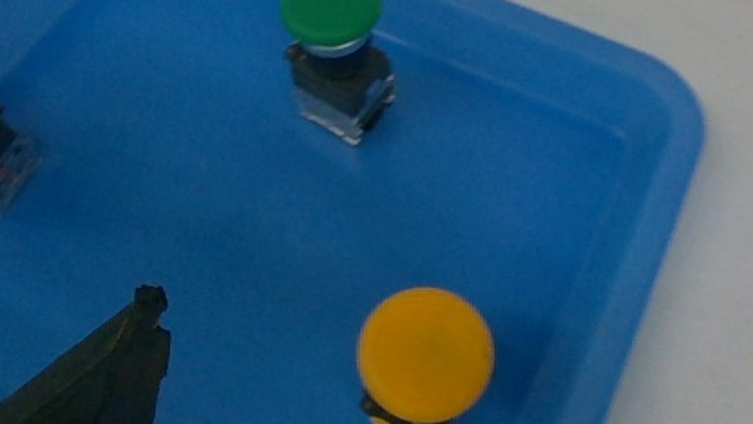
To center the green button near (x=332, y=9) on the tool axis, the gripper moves 4 centimetres to the left and 2 centimetres down.
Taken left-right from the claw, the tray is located 11 centimetres to the left.
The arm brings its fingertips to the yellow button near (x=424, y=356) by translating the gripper 0 centimetres to the left, 9 centimetres down and 8 centimetres forward.
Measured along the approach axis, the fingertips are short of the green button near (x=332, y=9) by 20 centimetres.
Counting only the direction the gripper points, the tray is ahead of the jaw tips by 18 centimetres.
